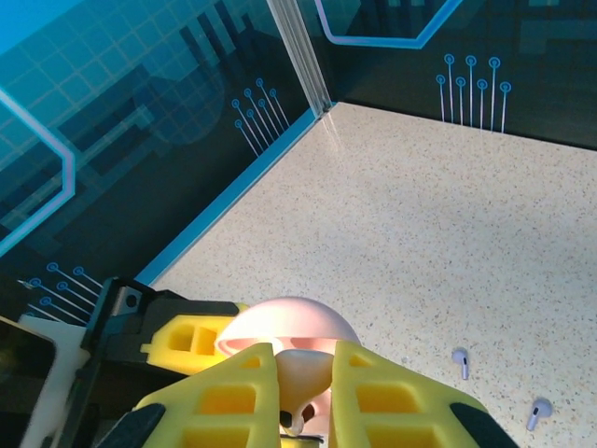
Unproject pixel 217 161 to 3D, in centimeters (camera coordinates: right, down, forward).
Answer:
(-17.7, -14.4, 79.0)

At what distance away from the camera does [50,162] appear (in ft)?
1.91

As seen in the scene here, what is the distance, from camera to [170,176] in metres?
0.73

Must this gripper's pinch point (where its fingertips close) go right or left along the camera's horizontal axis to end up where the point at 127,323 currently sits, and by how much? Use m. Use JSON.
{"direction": "left", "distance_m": 0.073}

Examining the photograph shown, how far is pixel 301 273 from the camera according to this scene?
592mm

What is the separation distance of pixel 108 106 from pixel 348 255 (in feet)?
1.54

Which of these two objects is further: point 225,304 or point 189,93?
point 189,93

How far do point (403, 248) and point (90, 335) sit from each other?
0.47m

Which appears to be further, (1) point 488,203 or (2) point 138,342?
(1) point 488,203

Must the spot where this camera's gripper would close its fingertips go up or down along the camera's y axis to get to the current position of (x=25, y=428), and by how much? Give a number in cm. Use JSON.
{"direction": "down", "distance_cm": 3.3}

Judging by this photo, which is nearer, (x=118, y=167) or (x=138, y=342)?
(x=138, y=342)

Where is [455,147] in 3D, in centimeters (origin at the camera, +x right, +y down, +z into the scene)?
(27.5, -14.1, 64.1)

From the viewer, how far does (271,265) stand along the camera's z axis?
2.054 feet

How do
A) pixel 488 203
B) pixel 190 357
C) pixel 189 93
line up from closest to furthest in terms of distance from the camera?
pixel 190 357 → pixel 488 203 → pixel 189 93

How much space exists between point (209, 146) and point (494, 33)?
540 millimetres

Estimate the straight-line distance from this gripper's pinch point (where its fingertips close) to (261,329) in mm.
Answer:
24

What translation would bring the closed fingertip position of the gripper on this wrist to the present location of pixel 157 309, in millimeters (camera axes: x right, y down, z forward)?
(-59, -1, 55)

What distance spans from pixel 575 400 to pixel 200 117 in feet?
2.35

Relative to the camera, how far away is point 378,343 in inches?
18.83

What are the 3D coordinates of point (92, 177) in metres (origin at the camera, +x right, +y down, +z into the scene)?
(-0.361, -0.087, 0.632)

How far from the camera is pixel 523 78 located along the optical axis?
1.762 feet

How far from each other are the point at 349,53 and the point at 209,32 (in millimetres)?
278

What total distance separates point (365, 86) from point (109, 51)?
487mm

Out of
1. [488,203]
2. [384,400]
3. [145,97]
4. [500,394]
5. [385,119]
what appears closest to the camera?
[384,400]

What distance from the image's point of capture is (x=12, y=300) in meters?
0.12

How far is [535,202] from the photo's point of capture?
519 mm

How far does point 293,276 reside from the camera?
594mm
